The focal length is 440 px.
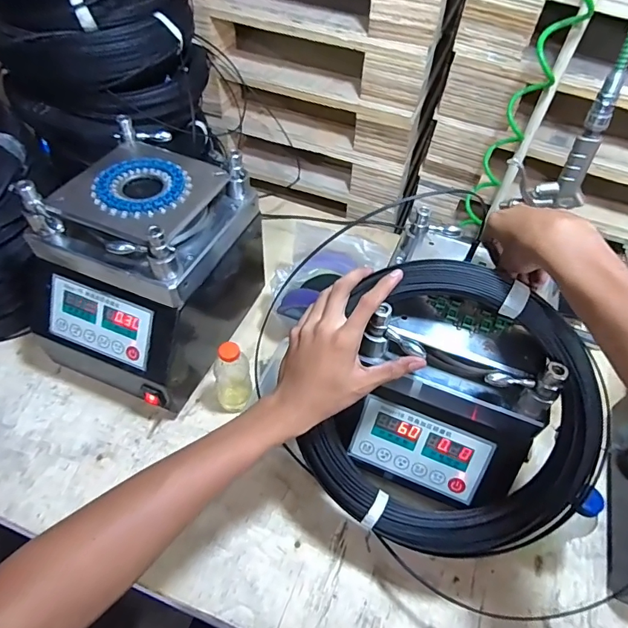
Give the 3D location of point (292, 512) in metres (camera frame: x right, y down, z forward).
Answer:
(-0.027, 0.267, 0.601)

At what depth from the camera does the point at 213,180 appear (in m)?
0.607

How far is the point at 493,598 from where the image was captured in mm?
542

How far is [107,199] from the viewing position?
0.559m

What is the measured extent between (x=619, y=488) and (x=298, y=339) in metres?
0.535

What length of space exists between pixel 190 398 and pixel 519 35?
2.624 feet

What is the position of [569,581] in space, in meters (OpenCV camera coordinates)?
(0.332, 0.346, 0.555)

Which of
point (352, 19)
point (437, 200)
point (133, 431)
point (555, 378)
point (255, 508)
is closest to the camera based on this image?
point (555, 378)

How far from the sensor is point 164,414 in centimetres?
67.8

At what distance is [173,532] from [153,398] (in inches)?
11.21

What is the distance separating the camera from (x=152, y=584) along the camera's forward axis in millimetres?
546

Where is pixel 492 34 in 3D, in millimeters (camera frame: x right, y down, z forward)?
(302, -473, 720)

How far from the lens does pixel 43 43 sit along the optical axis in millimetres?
703

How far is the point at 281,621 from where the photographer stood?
0.525 metres

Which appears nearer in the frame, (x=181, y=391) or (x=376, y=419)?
(x=376, y=419)

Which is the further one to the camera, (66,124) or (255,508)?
(66,124)

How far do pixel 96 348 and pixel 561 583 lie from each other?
686 millimetres

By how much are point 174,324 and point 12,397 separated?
0.316m

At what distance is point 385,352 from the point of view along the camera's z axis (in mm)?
475

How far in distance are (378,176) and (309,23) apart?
33.6 cm

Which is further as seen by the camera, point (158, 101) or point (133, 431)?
point (158, 101)

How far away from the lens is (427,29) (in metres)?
0.764

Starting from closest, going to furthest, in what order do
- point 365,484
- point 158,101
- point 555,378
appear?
point 555,378
point 365,484
point 158,101
